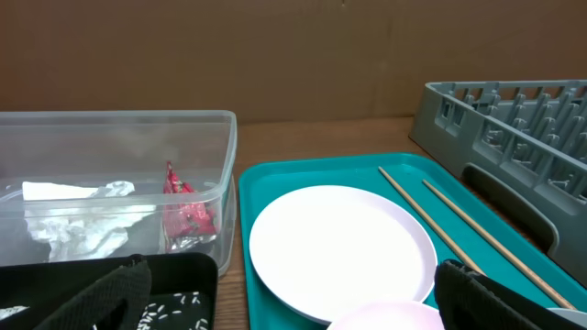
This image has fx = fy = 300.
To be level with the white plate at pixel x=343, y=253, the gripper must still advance 16.8 cm.
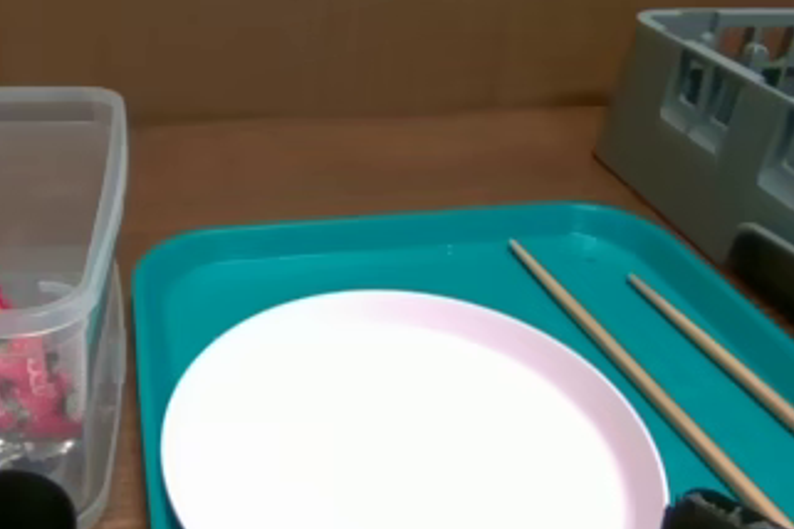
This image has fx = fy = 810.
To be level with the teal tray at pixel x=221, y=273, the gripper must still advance 30.6 cm.
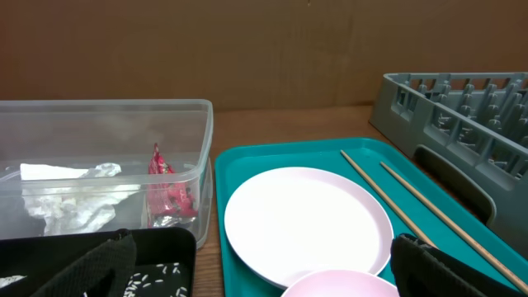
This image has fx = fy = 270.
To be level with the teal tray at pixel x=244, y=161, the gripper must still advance 30.6 cm.
